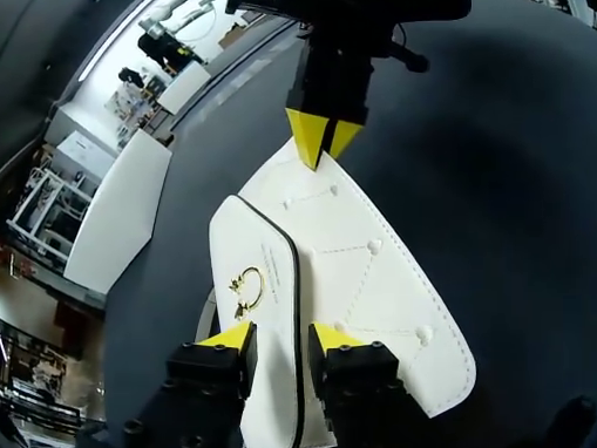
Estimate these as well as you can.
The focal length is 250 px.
In terms of distance to the camera, which is greater: point (x=205, y=318) or point (x=114, y=266)?
point (x=114, y=266)
Say the depth of point (x=442, y=279). I need it in inches.
5.5
Which lies at the greater depth: point (x=252, y=332) or point (x=309, y=284)?
point (x=309, y=284)
Of point (x=147, y=126) and point (x=441, y=76), which lies nearer to the camera?
point (x=441, y=76)
How far is point (x=205, y=318) from point (x=252, y=332), in inches?
6.6
